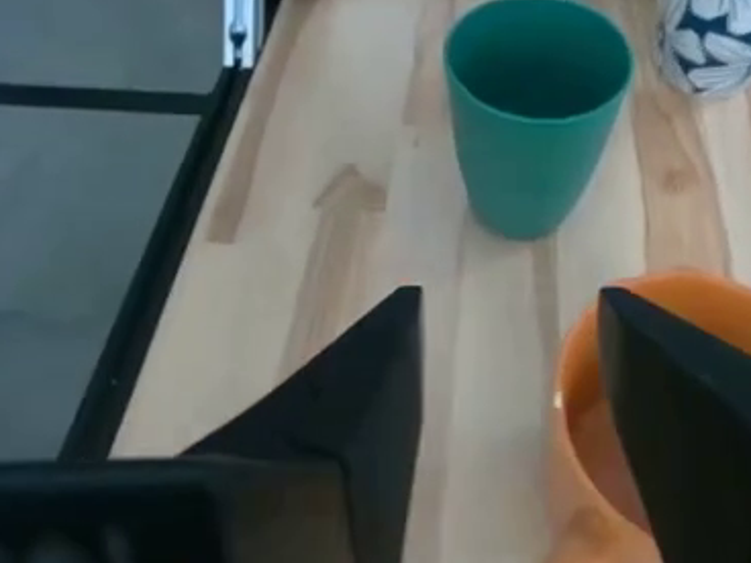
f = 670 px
<question>In top-left-origin pixel coordinates, is the y of the dark green cup minus the y of the orange mug negative or positive?
(a) negative
(b) positive</question>
<answer>a</answer>
<question>If the two objects were slid sideways until they lined up along the camera's line of sight, which would be blocked from view, the dark green cup or the orange mug?
(a) the dark green cup
(b) the orange mug</question>
<answer>a</answer>
<question>Working up from the photo's lower edge, would the dark green cup be met later than the orange mug?
(a) yes
(b) no</question>
<answer>a</answer>
<question>To centre the orange mug by trimming the frame, which side should I trim, left or right?
(a) left
(b) right</question>
<answer>a</answer>
